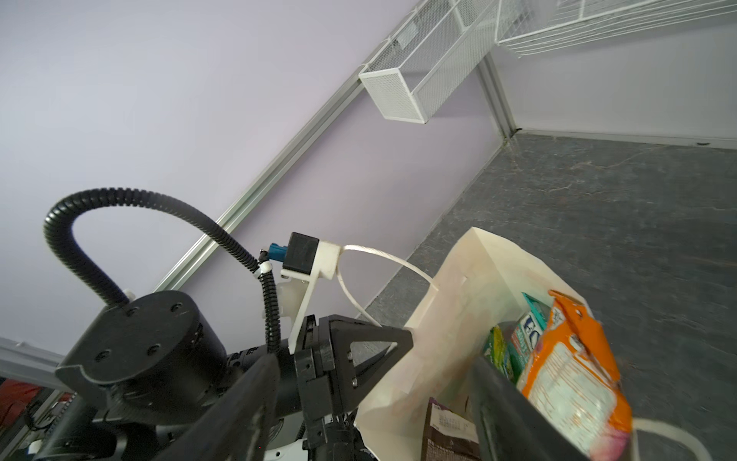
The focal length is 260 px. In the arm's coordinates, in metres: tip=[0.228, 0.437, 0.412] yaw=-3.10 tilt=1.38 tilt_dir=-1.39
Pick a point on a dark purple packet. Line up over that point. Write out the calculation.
Dark purple packet: at (450, 435)
Where the gripper would land: below the picture
Gap right in the picture: about -0.069 m
Gap up in the picture: about 0.028 m
Picture right, in the arm's axes = (cos(yaw), sin(yaw)) = (cos(-3.10), sin(-3.10)) = (-0.999, -0.042)
Picture up, in the arm's axes = (-sin(yaw), cos(yaw)) = (0.042, -0.999)
Move = gap right * picture right + gap up * picture up = -0.069 * (-0.999, -0.042) + 0.028 * (0.042, -0.999) = (0.070, -0.025) m
New position = tip + move = (0.228, 0.437) + (0.070, -0.025) = (0.298, 0.412) m
Length of the move = sqrt(0.070^2 + (-0.025)^2) = 0.074 m
Lined up already (within 0.02 m)? 0.074 >= 0.02, so no
